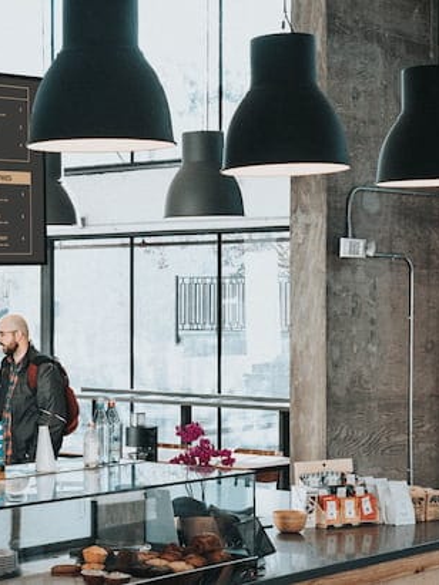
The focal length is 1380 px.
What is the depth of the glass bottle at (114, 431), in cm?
491.8
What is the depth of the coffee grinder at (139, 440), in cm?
774.6
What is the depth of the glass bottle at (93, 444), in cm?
475.0
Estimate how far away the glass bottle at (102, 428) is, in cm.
480.1
